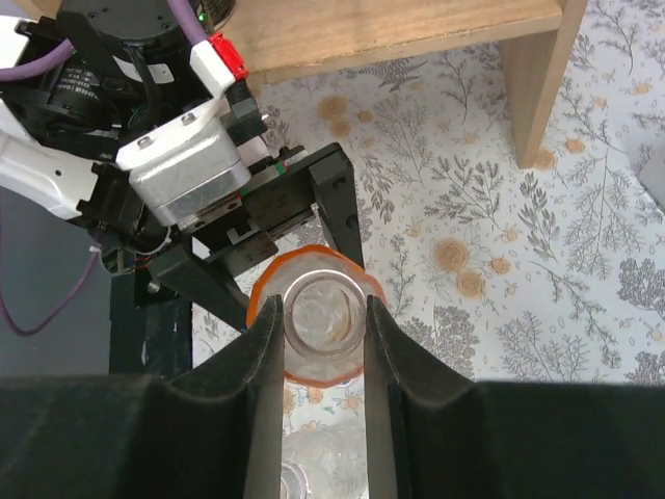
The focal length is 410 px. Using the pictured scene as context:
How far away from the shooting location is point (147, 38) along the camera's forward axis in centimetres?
19.0

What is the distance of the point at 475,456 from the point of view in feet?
0.141

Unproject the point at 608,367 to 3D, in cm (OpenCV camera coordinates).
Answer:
(26.8, 11.0, 39.2)

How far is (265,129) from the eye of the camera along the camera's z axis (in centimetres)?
16.5

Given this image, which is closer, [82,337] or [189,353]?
[189,353]

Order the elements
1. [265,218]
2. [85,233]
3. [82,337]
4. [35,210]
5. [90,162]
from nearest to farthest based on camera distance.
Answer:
[265,218], [90,162], [82,337], [85,233], [35,210]

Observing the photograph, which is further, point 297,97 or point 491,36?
point 297,97

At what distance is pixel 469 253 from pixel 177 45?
1.209 feet

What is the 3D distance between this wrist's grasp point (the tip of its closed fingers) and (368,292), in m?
0.019

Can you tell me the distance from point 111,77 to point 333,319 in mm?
201

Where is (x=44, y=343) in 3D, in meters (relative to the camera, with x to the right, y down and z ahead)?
(-0.417, 0.129, 0.583)

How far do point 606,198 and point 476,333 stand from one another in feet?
0.687

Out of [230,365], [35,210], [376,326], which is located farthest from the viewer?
[35,210]

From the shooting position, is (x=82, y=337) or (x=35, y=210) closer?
(x=82, y=337)

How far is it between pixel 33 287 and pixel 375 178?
54.8 centimetres

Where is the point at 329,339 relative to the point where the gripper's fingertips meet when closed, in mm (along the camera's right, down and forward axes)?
(0, 12, 2)

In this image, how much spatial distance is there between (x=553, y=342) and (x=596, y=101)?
30.0 centimetres

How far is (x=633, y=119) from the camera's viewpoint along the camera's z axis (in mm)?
469

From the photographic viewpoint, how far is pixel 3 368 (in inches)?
23.12

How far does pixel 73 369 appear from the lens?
0.554 metres

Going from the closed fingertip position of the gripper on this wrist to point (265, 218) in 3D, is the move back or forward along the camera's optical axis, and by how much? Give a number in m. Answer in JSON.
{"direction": "forward", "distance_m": 0.082}

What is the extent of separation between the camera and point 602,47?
51.1cm

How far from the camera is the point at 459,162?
0.508m

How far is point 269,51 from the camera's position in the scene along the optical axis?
355 millimetres

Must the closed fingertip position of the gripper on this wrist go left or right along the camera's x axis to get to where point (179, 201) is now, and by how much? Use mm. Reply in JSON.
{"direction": "left", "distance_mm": 58}

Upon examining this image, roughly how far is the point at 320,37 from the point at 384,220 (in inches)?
8.99

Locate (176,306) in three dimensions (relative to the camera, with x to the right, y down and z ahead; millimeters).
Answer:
(-211, 70, 547)
